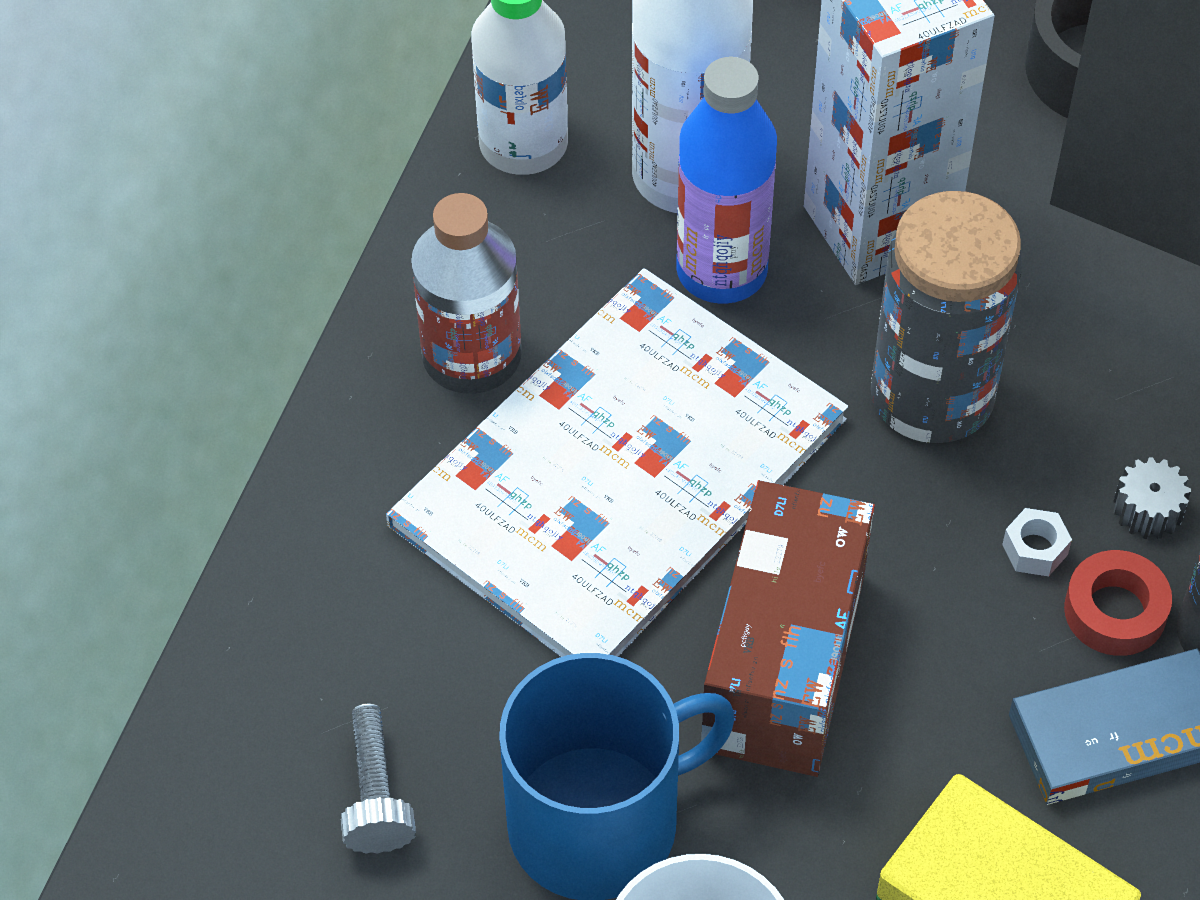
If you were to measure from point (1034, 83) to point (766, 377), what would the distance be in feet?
0.952

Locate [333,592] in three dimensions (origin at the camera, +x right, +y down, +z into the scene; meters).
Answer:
(-0.149, 0.080, 1.523)

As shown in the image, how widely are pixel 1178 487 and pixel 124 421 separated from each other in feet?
2.362

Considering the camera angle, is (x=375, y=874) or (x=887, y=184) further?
(x=887, y=184)

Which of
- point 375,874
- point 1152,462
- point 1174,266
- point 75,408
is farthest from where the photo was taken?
point 75,408

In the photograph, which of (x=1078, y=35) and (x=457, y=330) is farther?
(x=1078, y=35)

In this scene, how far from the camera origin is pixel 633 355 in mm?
1592

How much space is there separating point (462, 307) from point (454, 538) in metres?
0.130

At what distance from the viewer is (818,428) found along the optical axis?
1.563 metres

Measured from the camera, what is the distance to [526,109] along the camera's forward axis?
1.633 metres

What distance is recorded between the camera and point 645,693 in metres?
1.387

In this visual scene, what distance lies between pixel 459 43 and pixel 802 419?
2.917ft

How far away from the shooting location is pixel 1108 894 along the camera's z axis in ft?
4.536

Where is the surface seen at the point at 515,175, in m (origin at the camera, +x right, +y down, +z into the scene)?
(-0.052, -0.170, 1.685)

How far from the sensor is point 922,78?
1.495 m

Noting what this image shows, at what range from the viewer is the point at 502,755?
1351 millimetres

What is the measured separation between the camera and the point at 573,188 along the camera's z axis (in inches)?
66.09

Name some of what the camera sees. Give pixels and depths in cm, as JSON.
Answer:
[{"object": "box", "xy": [1112, 726], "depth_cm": 145.0}]
